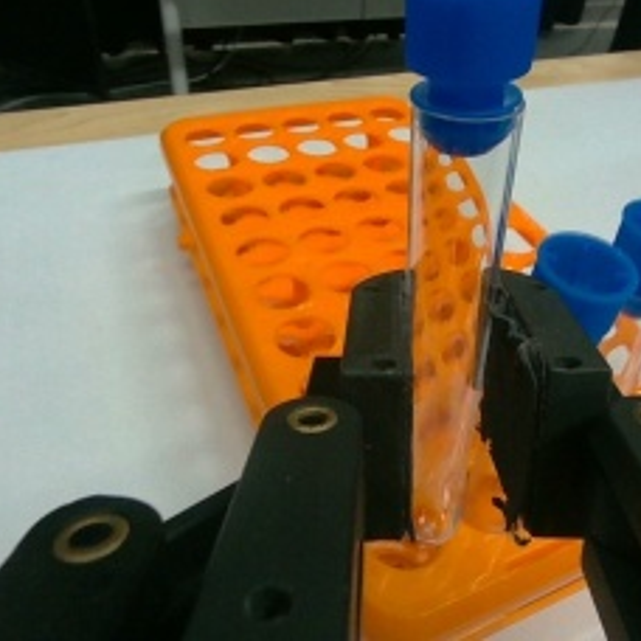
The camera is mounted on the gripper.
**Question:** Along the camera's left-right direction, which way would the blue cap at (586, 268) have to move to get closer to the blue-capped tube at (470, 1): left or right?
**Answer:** left

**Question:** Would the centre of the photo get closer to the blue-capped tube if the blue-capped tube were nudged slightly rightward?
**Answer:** no

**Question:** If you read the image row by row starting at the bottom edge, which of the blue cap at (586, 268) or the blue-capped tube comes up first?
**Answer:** the blue cap

